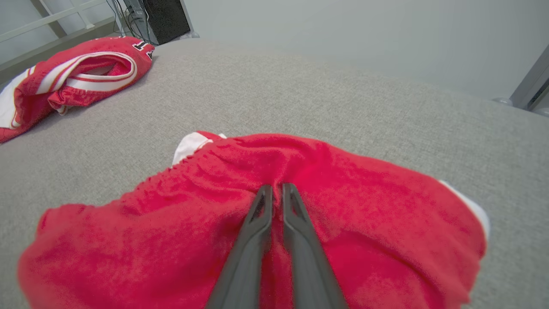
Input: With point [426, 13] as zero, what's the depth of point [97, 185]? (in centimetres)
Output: -21.2 cm
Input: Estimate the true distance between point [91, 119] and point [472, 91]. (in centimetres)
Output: 62.5 cm
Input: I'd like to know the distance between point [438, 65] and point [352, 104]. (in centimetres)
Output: 37.1 cm
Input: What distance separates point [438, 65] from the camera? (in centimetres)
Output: 40.8 cm
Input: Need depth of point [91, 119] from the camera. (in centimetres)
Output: 22.6 cm
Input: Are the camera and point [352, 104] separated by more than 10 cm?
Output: yep
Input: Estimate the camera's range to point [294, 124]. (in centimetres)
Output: 17.6 cm
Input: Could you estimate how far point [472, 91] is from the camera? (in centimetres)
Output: 40.1 cm
